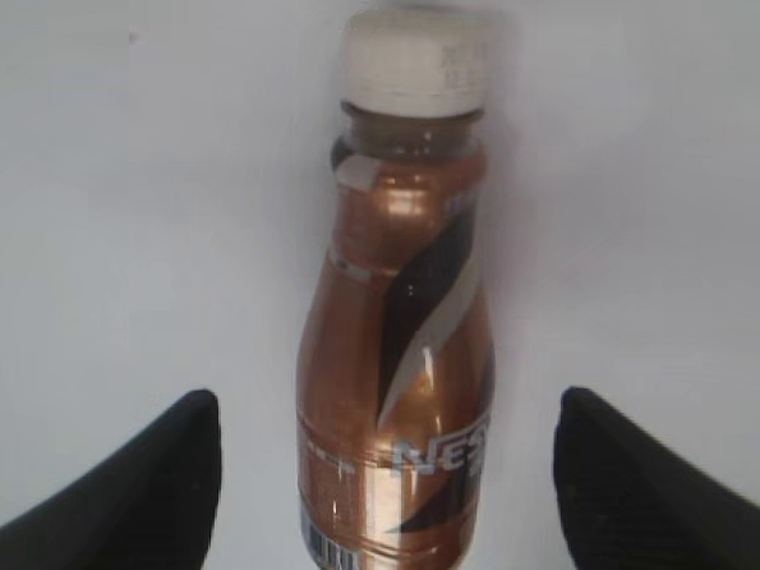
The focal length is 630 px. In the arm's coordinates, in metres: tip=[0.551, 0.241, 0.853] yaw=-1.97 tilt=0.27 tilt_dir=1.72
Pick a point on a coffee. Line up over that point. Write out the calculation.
Coffee: at (400, 354)
Where the gripper would land: (420, 331)
Offset right in the picture ≈ -0.005 m
Offset up in the picture ≈ -0.006 m
Picture right, in the arm's axes = (cos(yaw), sin(yaw)) = (cos(-1.97), sin(-1.97)) = (-0.389, -0.921)
Picture up, in the arm's axes = (-sin(yaw), cos(yaw)) = (0.921, -0.389)
Move = offset right × picture right + offset up × picture up = -0.005 × (-0.389, -0.921) + (-0.006) × (0.921, -0.389) = (-0.004, 0.007) m
Target = tip + move = (0.551, 0.241) + (-0.004, 0.007) = (0.547, 0.248) m
Distance to move = √((-0.004)² + 0.007²) = 0.008 m
Lined up to begin with (within 0.02 m)? 0.008 < 0.02, so yes
